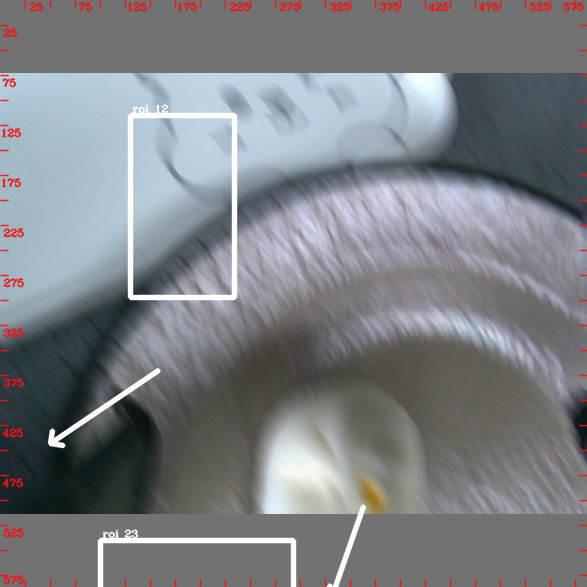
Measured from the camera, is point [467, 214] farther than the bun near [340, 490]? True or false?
True
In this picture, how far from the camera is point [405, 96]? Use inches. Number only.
9
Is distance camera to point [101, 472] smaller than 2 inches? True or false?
False
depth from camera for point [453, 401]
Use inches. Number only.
7
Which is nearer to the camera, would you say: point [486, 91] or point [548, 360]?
point [548, 360]
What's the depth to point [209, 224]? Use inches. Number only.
8
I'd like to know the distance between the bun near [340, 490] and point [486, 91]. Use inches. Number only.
8
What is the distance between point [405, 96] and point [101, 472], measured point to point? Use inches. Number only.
8
